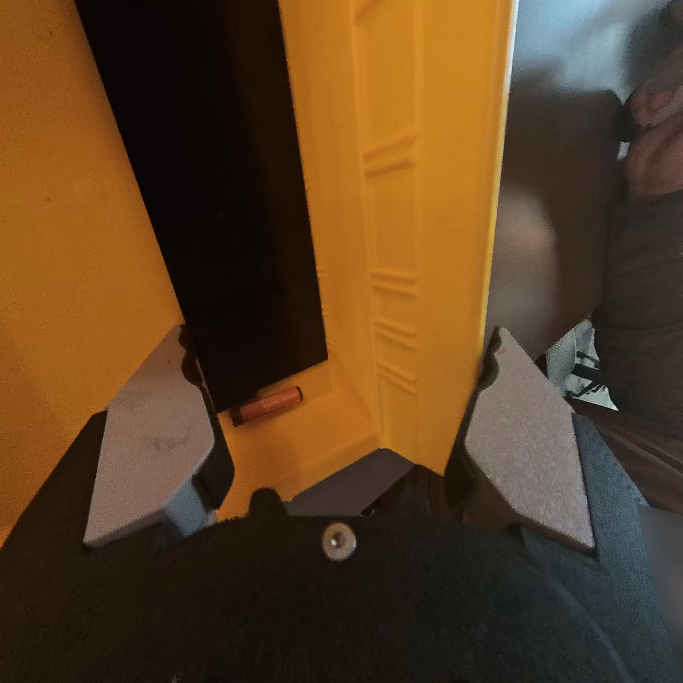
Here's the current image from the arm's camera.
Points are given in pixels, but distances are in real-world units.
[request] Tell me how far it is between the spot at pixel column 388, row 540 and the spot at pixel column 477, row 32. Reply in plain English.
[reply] A string stretched from the spot at pixel column 388, row 540 to the spot at pixel column 477, row 32 would measure 11.7 cm.
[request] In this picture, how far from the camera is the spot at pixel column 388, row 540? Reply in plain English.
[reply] The z-distance from the camera to the spot at pixel column 388, row 540 is 5.0 cm.
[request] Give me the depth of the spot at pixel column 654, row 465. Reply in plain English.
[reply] Relative to the camera, the spot at pixel column 654, row 465 sits at a depth of 36.9 cm.
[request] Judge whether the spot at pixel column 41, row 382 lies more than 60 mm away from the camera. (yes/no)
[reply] Yes.
